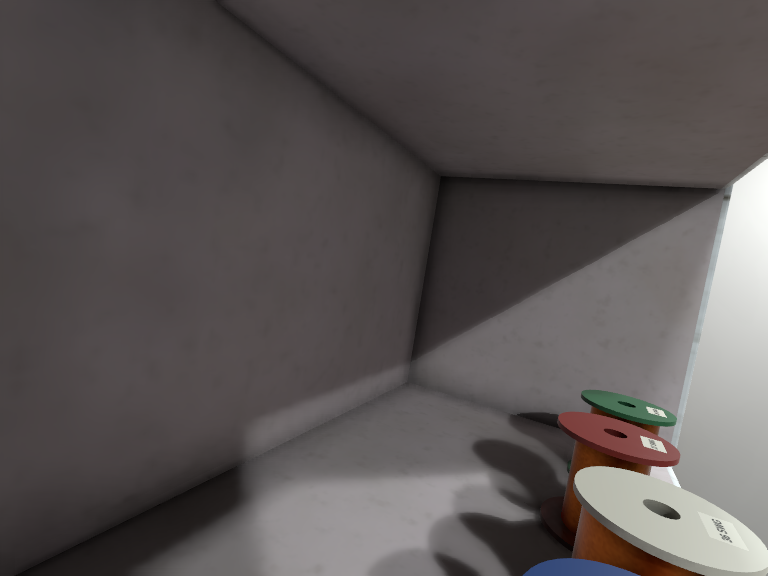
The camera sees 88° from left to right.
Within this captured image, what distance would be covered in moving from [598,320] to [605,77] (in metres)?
0.328

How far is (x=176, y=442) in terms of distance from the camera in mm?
267

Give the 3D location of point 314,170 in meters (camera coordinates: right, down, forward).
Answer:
(-0.060, -0.101, 0.343)

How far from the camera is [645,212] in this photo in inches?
18.86

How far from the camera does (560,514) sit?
317 millimetres

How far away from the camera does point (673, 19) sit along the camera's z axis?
0.635 ft

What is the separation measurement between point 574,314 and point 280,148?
0.411 meters

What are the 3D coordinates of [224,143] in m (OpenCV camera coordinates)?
(-0.104, -0.094, 0.260)

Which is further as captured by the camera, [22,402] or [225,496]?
[225,496]

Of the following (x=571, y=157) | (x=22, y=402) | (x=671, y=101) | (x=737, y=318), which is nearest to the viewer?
(x=22, y=402)

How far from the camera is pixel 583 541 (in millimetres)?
204

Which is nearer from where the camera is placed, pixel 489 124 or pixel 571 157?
pixel 489 124

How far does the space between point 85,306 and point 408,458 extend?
29.0 centimetres

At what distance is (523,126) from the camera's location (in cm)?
35.7

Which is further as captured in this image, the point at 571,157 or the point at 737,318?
the point at 737,318

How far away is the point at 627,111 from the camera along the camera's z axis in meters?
0.297

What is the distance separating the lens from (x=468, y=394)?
0.576m

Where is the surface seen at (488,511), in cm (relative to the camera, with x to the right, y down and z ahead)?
(8.2, 17.5, 31.3)

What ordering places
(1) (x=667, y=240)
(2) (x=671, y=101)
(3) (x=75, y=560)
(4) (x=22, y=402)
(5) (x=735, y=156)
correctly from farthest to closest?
1. (1) (x=667, y=240)
2. (5) (x=735, y=156)
3. (2) (x=671, y=101)
4. (3) (x=75, y=560)
5. (4) (x=22, y=402)

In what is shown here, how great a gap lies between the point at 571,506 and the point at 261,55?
0.396m

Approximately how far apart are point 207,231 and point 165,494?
0.178m

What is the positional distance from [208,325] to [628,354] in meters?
0.473

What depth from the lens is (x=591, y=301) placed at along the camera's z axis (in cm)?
50.5
